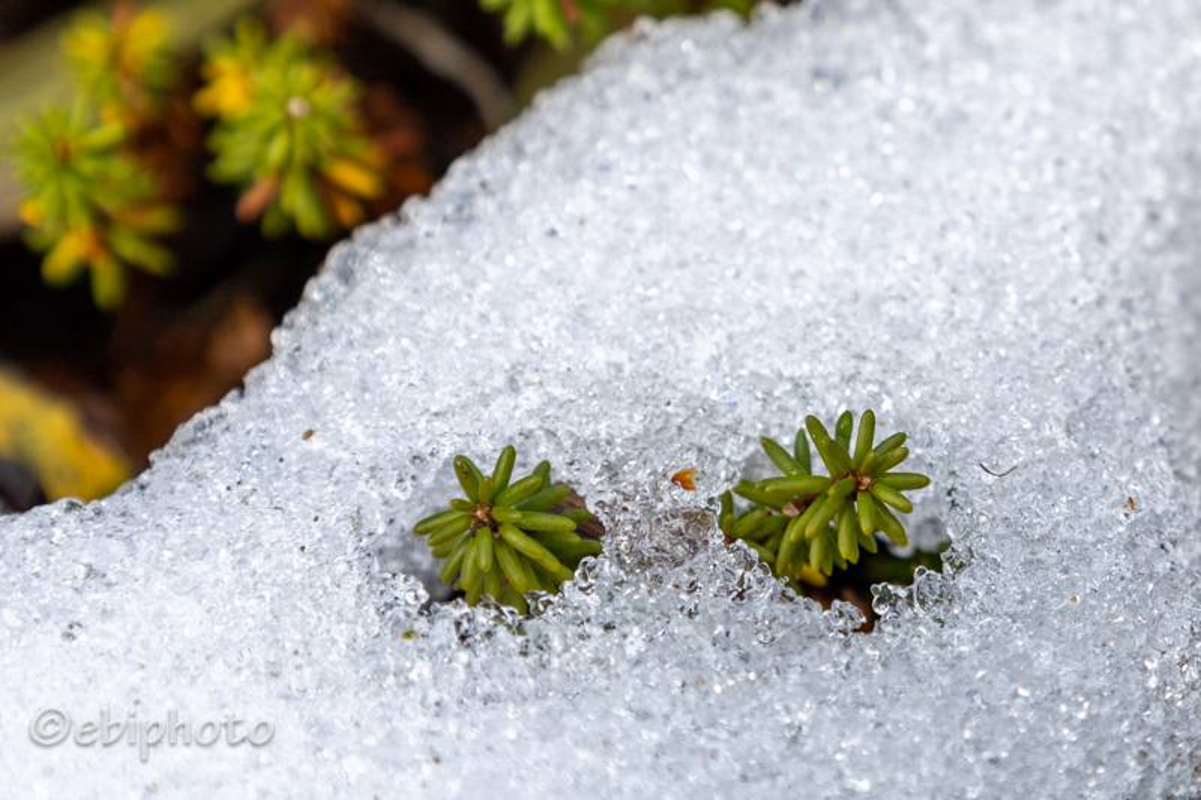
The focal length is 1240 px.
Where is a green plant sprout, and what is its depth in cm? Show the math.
Location: (287, 134)
Endpoints: (234, 33), (341, 228)
Size in pixels = √((341 - 234)² + (228 - 33)²) = 222 px
Real size ≈ 1.6 cm
Distance = focal length · real size / size in pixels = 1240 · 1.6 / 222 = 8.9 cm
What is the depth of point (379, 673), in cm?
6.7
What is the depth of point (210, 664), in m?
0.07
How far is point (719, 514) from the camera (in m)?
0.07
